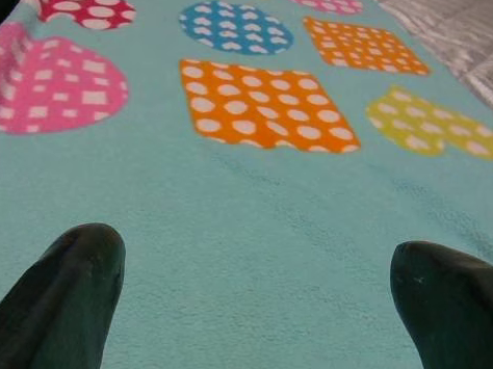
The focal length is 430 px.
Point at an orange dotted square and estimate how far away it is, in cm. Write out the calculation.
Pixel: (267, 104)
Opposite edges: (187, 99), (344, 117)
Span in the image = sqrt((344 - 187)^2 + (117 - 99)^2) = 158 px
True span ≈ 13.7 cm
Distance = focal length * true span / span in the image = 430 * 13.7 / 158 = 37.3 cm
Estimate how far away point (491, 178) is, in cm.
34.8
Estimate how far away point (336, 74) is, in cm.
43.9
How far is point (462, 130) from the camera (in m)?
0.400
